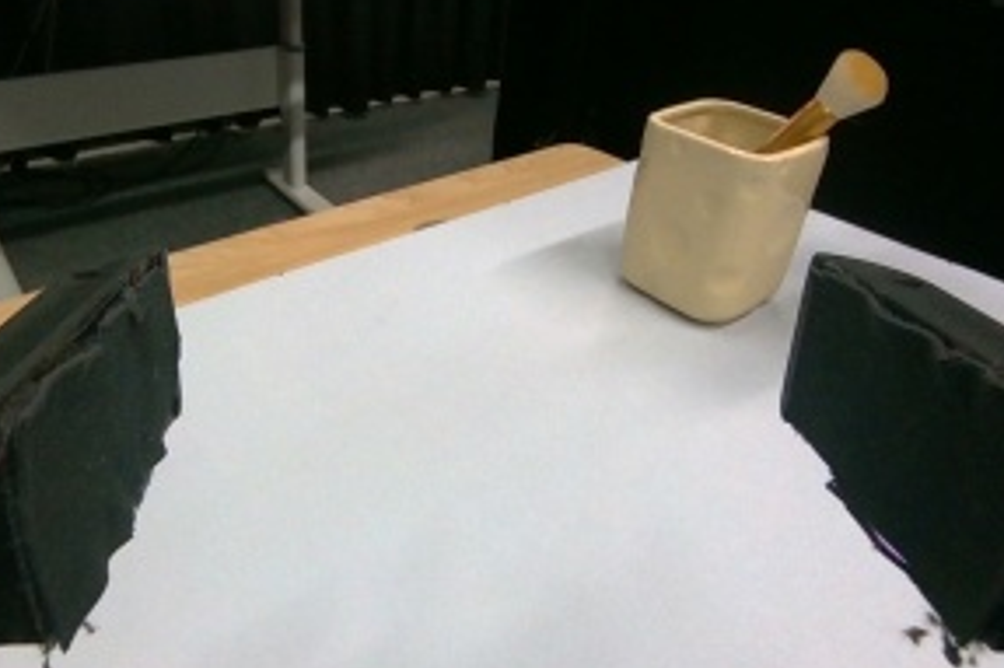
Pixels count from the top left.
Hey, how wide's the cream square cup at pixel x=718, y=197?
Options: 22.2 inches | 12.2 inches | 6.8 inches | 3.7 inches
-> 3.7 inches
How far is it from the cream square cup at pixel x=718, y=197 over to the makeup brush at pixel x=851, y=89?
Options: 1.5 inches | 1.0 inches | 2.3 inches | 3.5 inches
-> 3.5 inches
What is the depth value of the cream square cup at pixel x=718, y=197?
Options: 16.3 inches | 28.6 inches
-> 16.3 inches
